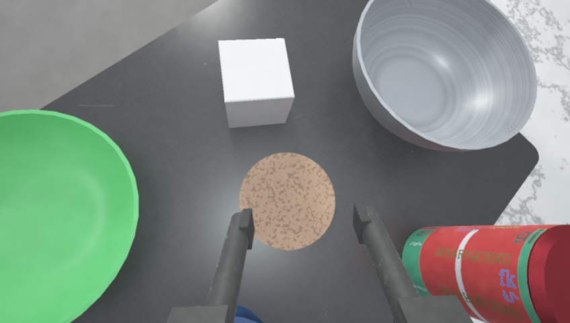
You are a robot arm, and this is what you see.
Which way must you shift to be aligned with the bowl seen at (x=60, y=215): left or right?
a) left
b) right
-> a) left
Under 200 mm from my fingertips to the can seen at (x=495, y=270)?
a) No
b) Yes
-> b) Yes
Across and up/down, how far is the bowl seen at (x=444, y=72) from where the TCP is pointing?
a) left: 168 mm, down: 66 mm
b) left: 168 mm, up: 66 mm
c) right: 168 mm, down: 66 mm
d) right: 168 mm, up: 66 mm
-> d) right: 168 mm, up: 66 mm
